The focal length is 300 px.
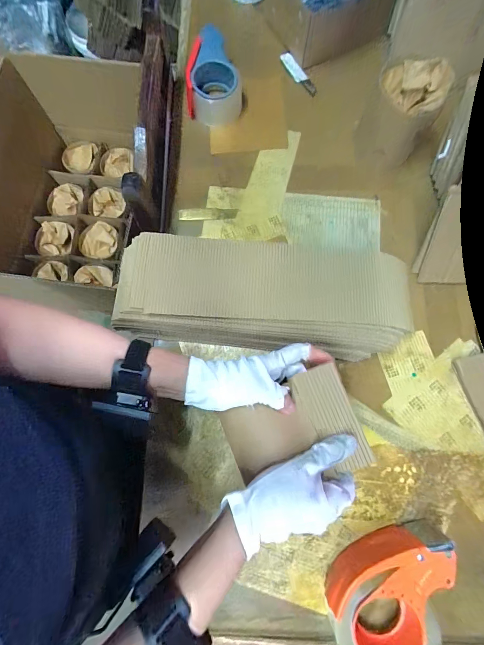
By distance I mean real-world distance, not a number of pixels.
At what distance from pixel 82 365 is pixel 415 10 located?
29.92 inches

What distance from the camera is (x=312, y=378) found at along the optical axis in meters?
0.350

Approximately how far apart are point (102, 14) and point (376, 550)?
60.65 inches

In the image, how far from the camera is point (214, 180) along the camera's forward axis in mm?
546

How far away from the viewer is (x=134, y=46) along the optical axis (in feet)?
3.449

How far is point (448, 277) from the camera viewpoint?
47.4cm

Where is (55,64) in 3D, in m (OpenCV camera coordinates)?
(-0.422, -0.585, 0.683)

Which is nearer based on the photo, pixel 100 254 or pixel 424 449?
pixel 424 449

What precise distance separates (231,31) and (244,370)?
0.769 m

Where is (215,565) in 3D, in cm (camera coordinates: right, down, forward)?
(-2.3, 21.2, 26.3)

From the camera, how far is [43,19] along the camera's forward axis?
1.084 meters

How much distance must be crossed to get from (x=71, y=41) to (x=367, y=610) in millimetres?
1857

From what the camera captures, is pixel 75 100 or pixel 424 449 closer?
pixel 424 449

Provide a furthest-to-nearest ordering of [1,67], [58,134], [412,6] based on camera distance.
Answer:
[58,134], [1,67], [412,6]

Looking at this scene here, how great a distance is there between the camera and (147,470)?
415mm

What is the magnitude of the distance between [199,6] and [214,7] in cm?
3.7

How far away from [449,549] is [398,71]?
64.8cm

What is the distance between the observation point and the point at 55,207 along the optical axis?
84.8cm

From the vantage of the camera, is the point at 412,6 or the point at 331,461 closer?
the point at 331,461

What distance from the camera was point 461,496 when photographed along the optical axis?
41.1cm

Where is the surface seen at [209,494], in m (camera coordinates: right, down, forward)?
(-0.045, 0.238, 0.418)

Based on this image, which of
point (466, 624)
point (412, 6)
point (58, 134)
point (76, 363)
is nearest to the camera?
point (76, 363)

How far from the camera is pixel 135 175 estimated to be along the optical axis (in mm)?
396
